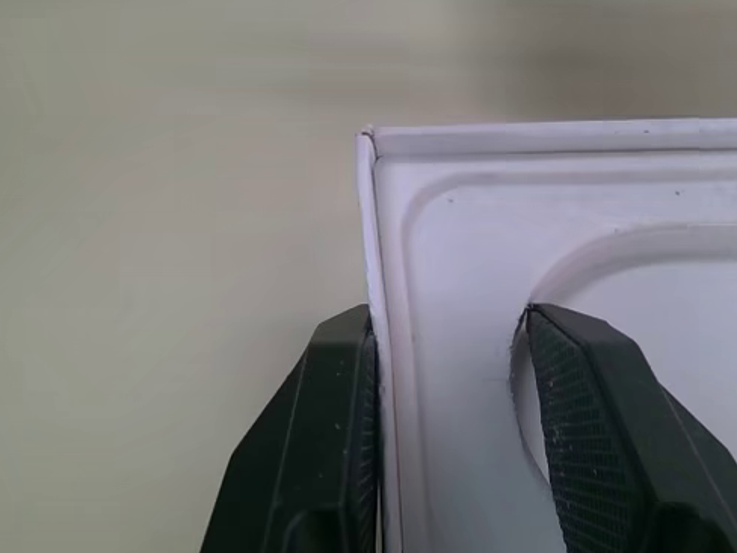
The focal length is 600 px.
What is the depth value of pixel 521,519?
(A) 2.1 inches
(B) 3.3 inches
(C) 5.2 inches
B
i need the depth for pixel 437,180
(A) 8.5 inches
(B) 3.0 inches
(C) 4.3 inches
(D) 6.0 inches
C
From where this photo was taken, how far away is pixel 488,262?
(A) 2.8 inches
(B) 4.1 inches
B
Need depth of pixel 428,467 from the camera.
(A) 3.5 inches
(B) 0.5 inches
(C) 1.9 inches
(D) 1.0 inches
A
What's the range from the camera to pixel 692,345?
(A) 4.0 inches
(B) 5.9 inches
A
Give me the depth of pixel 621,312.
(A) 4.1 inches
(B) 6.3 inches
A
